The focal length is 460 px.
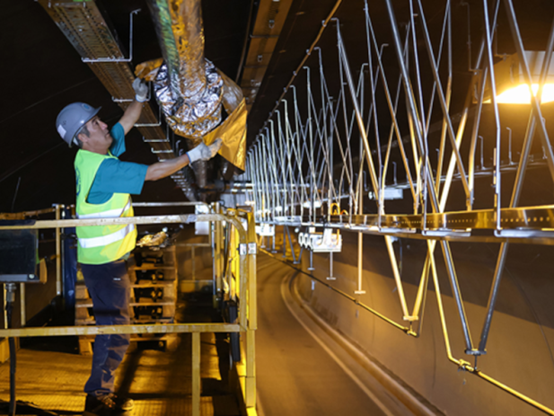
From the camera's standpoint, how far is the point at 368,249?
9658 millimetres

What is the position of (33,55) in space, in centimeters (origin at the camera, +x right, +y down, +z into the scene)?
(-263, -165, 496)

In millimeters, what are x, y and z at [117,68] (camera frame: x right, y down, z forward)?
(-1575, -1372, 4520)

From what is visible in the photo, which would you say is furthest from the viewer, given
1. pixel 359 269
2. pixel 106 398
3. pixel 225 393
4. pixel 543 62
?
pixel 359 269

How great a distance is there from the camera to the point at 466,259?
6352 mm

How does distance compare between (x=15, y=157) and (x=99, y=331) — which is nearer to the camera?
(x=99, y=331)

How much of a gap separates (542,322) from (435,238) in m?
2.92

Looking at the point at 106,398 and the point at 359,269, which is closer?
the point at 106,398

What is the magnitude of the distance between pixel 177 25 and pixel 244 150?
2.26 m

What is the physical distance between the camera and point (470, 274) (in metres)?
6.37

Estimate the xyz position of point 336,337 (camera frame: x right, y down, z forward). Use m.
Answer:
(1.47, 3.20, 11.32)

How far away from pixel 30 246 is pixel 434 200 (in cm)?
278

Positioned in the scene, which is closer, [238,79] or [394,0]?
[394,0]

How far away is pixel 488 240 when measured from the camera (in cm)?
255

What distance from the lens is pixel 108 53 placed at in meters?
4.19

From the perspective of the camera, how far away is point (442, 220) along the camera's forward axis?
3071mm

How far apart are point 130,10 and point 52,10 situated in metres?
1.40

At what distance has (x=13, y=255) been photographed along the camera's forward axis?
2.96 m

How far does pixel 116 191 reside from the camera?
3019 millimetres

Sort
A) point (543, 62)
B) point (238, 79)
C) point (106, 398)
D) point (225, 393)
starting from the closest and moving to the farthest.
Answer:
point (543, 62)
point (106, 398)
point (225, 393)
point (238, 79)

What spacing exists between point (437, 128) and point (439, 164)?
2.71m

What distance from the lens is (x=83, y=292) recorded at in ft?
16.9

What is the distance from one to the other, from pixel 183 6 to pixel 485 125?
4.25 metres
